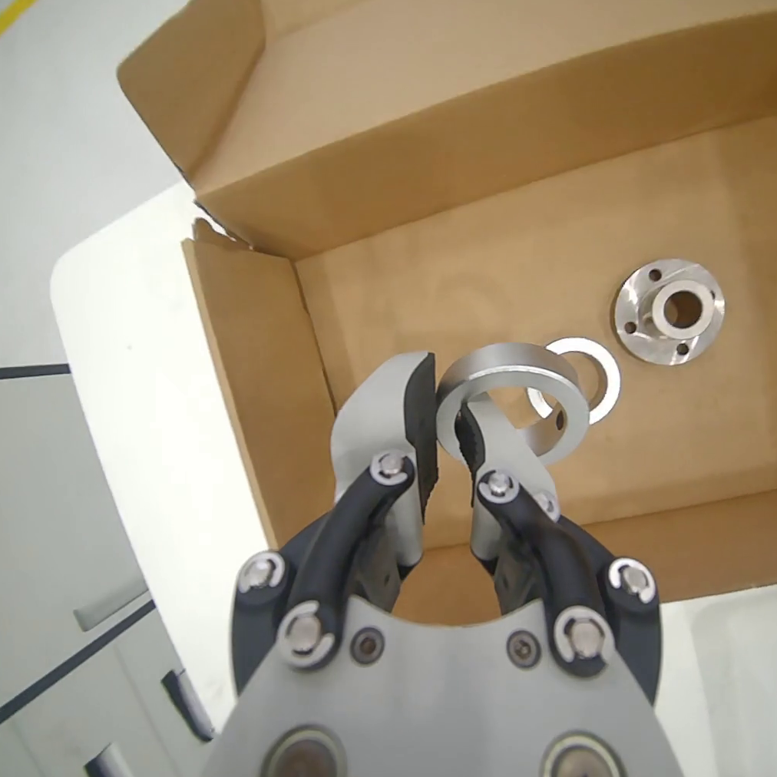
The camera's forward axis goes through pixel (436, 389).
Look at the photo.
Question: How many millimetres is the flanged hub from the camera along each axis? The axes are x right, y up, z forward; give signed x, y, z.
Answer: (121, 43, 194)

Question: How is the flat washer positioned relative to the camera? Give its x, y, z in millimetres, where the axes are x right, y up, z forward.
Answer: (88, 6, 194)

